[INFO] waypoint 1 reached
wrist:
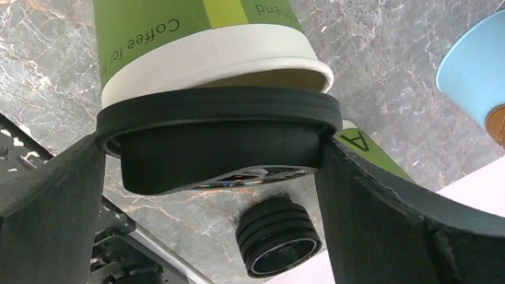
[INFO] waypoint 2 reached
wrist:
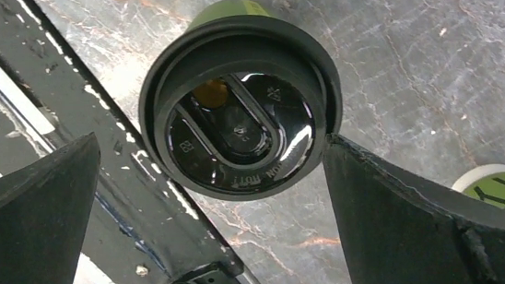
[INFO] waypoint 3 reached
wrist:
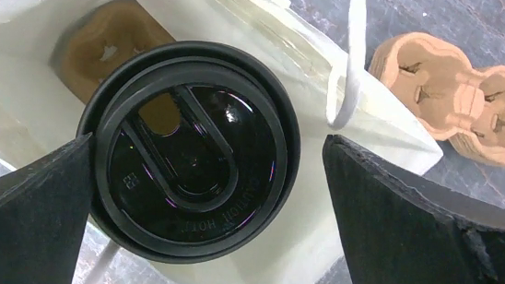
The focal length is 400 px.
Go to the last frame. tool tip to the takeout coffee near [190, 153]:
1 centimeter
